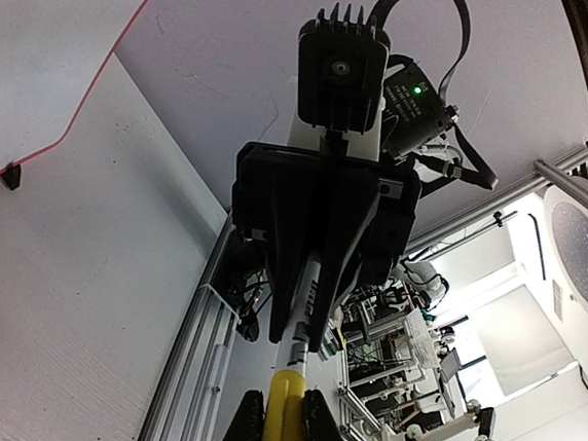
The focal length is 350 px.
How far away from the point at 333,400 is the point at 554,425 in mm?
4542

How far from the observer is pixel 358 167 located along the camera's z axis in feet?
0.609

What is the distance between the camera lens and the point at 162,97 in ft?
2.293

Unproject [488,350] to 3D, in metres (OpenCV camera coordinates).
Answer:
(2.925, 1.925, 4.444)

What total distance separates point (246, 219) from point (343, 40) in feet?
0.376

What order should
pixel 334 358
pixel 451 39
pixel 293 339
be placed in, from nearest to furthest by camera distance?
1. pixel 293 339
2. pixel 451 39
3. pixel 334 358

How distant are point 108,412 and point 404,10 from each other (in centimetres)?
80.4

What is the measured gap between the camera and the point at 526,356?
157.31 inches

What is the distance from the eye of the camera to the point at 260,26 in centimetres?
64.0

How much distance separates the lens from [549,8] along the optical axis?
550 mm

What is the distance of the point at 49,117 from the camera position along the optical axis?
318 mm

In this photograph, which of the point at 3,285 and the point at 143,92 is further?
the point at 143,92

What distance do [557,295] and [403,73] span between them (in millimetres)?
5097

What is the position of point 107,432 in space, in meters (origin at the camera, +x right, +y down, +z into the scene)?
(-0.195, 0.222, 0.284)

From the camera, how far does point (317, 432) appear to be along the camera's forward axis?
0.070 m

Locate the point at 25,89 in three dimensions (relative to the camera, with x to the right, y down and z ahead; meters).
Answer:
(-0.242, -0.119, 0.236)

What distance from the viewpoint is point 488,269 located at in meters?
4.818

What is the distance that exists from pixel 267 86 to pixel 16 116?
1.728ft

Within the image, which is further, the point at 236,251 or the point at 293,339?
the point at 236,251

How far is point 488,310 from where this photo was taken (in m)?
4.919

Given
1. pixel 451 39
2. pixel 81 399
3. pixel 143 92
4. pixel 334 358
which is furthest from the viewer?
pixel 334 358

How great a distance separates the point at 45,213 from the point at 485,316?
5.844 m

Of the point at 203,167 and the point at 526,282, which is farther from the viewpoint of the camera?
the point at 526,282
